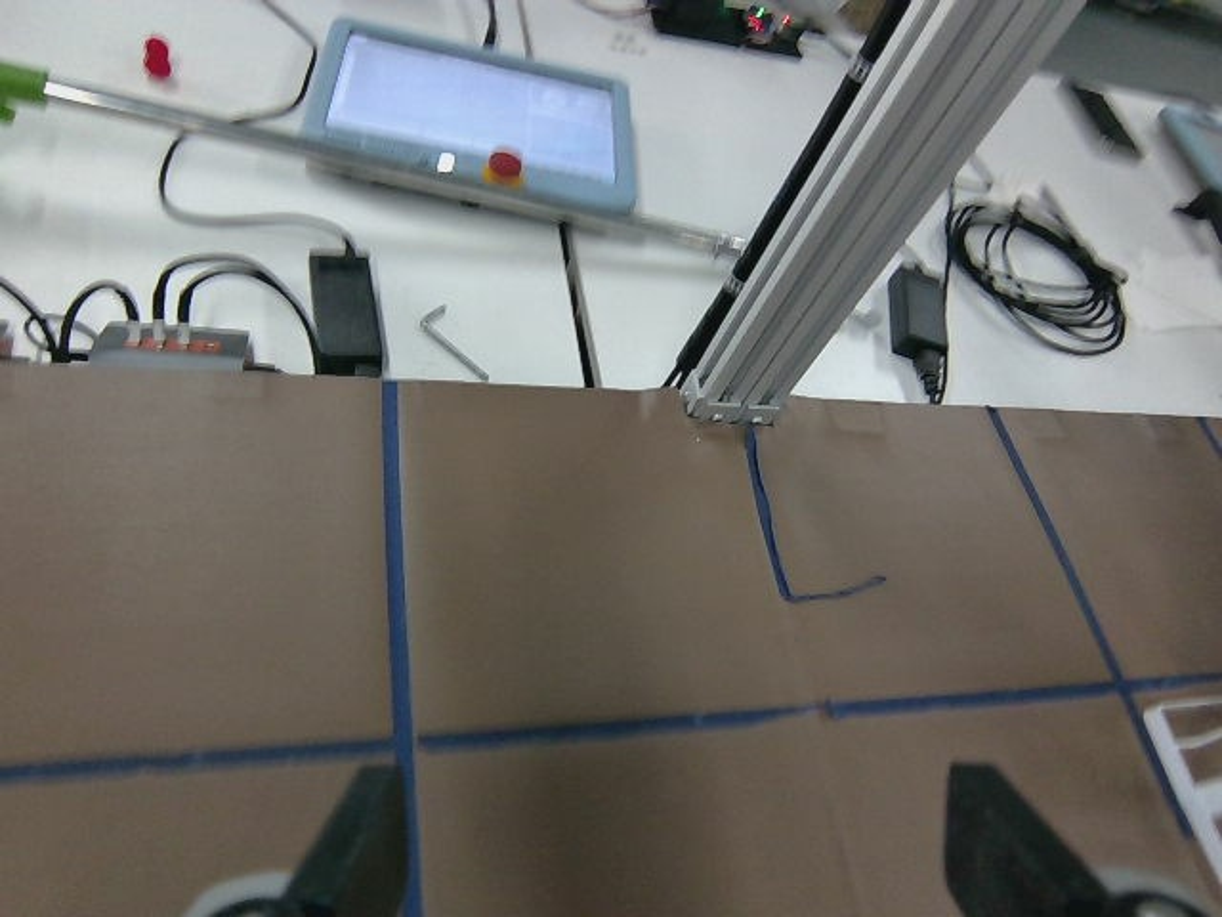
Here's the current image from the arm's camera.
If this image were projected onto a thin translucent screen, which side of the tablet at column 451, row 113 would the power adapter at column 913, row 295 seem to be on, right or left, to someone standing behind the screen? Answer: left
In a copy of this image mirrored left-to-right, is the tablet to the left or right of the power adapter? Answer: right
